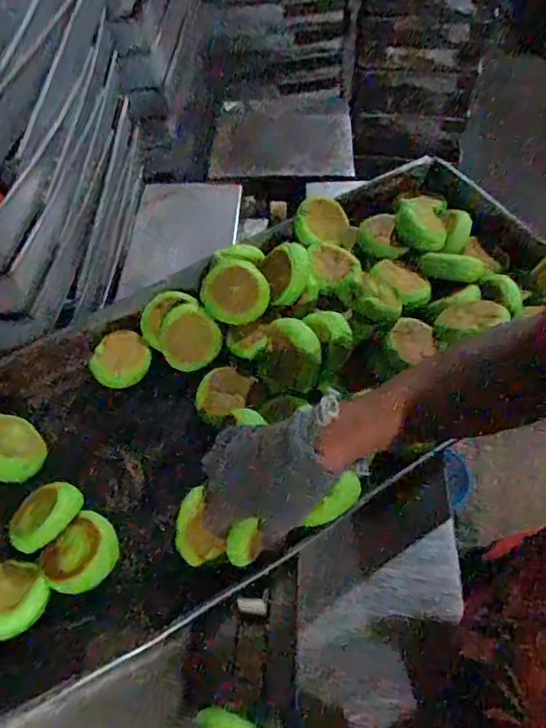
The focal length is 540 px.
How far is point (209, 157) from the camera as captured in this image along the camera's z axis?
1.144m

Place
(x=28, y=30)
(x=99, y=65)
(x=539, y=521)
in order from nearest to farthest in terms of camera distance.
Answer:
(x=539, y=521), (x=28, y=30), (x=99, y=65)

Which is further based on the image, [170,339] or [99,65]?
[99,65]

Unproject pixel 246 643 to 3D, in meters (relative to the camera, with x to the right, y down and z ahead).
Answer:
(-0.025, 0.270, 0.522)

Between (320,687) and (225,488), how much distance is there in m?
0.201

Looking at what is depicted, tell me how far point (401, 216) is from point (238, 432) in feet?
1.386

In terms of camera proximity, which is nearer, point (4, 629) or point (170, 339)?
point (4, 629)

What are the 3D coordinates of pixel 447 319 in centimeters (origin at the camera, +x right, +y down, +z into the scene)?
(20.9, -5.3, 64.7)

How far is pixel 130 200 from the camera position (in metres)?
0.871

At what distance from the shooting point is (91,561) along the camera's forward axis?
55.4 centimetres

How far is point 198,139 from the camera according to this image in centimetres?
110.9

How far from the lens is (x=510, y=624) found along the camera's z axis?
507mm

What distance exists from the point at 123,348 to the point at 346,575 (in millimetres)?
380

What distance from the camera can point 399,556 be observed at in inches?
22.45

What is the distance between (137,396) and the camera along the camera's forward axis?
2.231ft

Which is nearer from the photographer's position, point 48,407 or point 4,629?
point 4,629

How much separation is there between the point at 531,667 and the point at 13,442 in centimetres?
56.8

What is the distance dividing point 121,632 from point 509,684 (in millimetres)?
371

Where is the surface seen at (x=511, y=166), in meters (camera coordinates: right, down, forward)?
(0.334, -0.277, 0.759)

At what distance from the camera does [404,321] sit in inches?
25.70

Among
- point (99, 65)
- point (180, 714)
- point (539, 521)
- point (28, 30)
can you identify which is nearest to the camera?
point (180, 714)

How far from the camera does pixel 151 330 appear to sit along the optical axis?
0.685 meters

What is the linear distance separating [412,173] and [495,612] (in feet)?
1.953
